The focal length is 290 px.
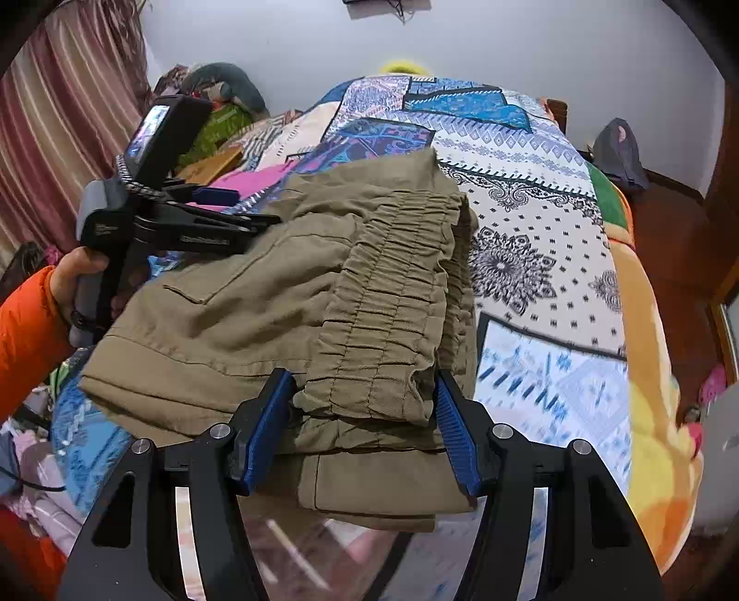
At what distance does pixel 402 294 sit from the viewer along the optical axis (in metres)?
0.130

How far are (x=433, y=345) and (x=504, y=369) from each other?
7.5cm

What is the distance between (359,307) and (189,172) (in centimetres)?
107.3

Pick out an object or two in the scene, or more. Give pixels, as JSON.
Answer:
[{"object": "dark bag", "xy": [616, 148]}]

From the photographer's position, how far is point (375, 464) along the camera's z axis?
0.342ft

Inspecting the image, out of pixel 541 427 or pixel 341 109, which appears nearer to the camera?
pixel 541 427

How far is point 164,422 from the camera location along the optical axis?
10.8 cm

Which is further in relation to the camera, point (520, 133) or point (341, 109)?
point (341, 109)

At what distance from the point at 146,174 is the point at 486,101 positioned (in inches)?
21.64

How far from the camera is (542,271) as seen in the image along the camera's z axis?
8.37 inches

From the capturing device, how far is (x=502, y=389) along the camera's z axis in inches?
5.84

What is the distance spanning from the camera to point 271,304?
145 millimetres

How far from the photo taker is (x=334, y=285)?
0.143 meters

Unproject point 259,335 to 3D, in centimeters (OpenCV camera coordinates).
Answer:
(-5.1, 1.4, 13.7)

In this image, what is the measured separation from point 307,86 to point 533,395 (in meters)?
1.823

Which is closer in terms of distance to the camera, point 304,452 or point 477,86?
point 304,452

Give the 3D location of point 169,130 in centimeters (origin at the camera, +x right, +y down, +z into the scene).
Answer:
(-11.7, -10.8, 12.0)

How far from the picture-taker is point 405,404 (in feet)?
0.337
